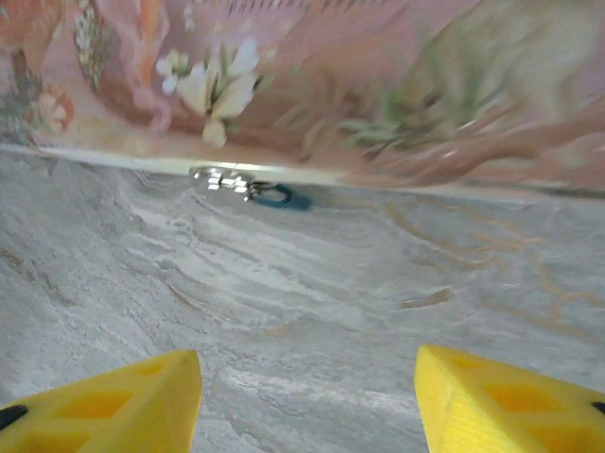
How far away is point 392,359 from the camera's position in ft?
0.59

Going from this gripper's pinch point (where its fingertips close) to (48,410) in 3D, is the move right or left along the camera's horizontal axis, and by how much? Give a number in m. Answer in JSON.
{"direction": "left", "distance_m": 0.046}

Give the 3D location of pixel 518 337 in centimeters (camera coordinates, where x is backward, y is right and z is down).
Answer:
(-16.4, 9.7, 5.0)

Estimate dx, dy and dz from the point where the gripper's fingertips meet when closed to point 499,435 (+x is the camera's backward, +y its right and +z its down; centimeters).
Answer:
(3.7, 2.9, -0.3)

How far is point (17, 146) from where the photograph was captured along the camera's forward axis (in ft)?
0.44

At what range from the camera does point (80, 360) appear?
241mm

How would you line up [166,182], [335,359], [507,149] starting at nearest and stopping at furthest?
[507,149] < [335,359] < [166,182]

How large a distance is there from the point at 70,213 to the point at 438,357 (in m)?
0.24

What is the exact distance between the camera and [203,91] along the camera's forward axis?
11.3 cm

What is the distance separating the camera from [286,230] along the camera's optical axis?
0.643 feet

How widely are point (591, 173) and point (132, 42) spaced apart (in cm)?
13.6

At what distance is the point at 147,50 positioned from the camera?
11.9 centimetres

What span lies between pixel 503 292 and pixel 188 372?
5.58 inches

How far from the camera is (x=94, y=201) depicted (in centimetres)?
23.4

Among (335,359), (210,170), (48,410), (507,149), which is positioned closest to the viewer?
(48,410)

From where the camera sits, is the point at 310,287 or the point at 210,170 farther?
the point at 310,287

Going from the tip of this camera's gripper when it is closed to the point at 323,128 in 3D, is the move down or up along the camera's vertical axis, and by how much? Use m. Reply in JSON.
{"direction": "up", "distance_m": 0.062}

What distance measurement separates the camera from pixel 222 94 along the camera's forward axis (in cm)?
11.1

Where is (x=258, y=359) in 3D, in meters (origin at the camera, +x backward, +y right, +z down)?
(-0.203, -0.025, 0.073)

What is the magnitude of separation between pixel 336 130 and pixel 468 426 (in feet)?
0.24

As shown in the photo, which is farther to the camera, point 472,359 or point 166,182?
point 166,182

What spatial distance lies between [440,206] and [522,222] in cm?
3.6

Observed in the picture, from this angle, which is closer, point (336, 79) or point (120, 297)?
point (336, 79)

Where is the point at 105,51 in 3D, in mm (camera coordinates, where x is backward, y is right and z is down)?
(-123, -67, -59)

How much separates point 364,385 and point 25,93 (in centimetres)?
19.2

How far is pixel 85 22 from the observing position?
0.412 ft

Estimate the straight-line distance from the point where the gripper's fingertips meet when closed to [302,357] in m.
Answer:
0.11
